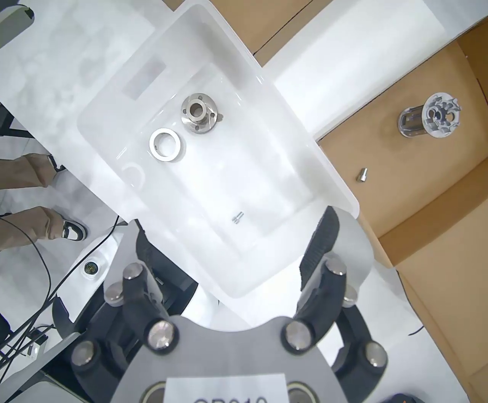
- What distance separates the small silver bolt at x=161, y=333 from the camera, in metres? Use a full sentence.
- The distance from the camera to the small silver bolt at x=161, y=333 is 0.056 metres.
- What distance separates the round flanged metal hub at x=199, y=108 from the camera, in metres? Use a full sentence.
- The distance from the camera to the round flanged metal hub at x=199, y=108 is 0.277 metres.
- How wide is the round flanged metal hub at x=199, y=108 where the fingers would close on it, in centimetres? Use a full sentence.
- In reality, the round flanged metal hub at x=199, y=108 is 5.8 centimetres wide.
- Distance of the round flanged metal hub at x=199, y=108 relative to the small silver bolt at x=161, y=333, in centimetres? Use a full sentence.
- distance from the small silver bolt at x=161, y=333 to the round flanged metal hub at x=199, y=108 is roughly 28.8 centimetres
